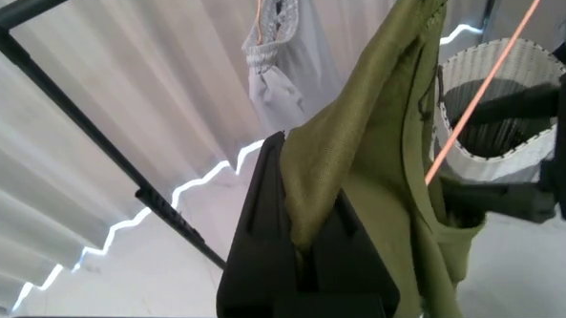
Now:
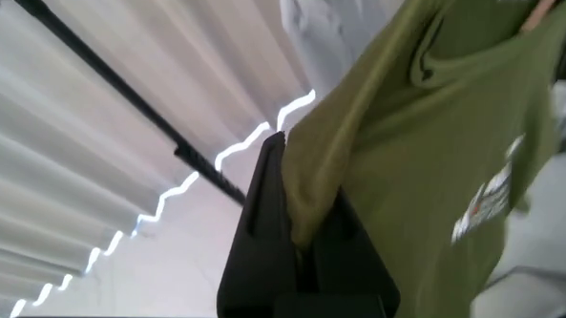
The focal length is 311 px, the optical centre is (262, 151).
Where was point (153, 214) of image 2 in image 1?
[100, 247]
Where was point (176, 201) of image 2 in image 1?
[126, 235]
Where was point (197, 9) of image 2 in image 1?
[169, 49]
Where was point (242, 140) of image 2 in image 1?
[202, 176]
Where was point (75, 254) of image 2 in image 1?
[5, 289]
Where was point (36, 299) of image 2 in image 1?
out of view
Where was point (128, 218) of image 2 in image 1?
[72, 250]
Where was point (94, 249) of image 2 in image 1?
[28, 283]
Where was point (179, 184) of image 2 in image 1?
[132, 217]
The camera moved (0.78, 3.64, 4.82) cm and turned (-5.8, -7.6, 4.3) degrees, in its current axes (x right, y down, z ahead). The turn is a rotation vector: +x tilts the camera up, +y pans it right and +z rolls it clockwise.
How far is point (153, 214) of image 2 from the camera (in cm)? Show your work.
Same point in image 1: (100, 247)
Lens distortion: small
Corrected for the turn = (100, 247) rotated by (5.8, 7.6, -4.3) degrees = (158, 219)
Shift in x = 158 - 153 = 5 px, too small to triangulate
Depth ~ 164.4 cm
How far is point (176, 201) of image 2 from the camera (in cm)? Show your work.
Same point in image 1: (126, 235)
Lens distortion: small
Corrected for the turn = (126, 235) rotated by (5.8, 7.6, -4.3) degrees = (180, 207)
Shift in y = 207 - 201 = 6 px, too small to triangulate
Depth ~ 162.6 cm
